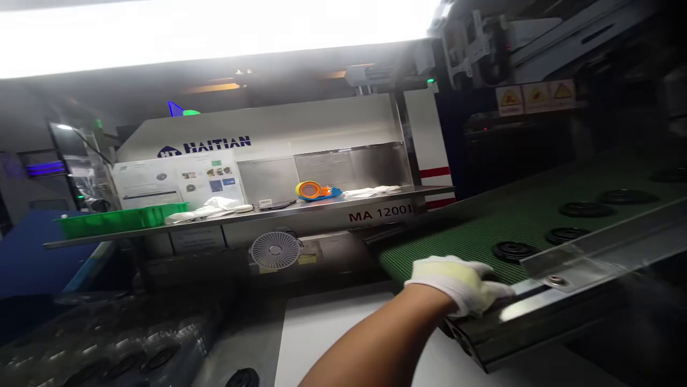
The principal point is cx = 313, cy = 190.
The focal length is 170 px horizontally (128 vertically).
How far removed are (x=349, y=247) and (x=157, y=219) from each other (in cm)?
66.3

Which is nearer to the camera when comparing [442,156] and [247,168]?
[247,168]

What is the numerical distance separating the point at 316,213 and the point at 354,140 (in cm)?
43.6

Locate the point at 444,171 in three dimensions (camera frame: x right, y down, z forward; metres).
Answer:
(0.591, -0.117, 0.761)

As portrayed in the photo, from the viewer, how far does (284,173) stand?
65.0cm

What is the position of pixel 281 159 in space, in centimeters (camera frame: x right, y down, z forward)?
(-12.6, -16.3, 65.0)

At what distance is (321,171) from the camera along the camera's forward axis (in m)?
0.660

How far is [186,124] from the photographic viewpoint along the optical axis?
2.239ft

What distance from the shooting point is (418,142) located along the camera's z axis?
2.220 feet

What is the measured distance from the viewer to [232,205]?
583 mm

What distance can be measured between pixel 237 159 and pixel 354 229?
2.061ft

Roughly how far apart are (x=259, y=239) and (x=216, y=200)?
0.242 m

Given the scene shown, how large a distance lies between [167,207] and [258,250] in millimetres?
346

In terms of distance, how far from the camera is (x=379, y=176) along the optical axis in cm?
69.0

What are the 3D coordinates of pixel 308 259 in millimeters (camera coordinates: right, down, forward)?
(-24, 360, 675)

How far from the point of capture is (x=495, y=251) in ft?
1.091

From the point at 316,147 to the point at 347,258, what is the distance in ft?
1.961

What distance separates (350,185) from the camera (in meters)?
0.674

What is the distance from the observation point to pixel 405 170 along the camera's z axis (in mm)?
678

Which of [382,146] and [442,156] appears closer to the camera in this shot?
[382,146]
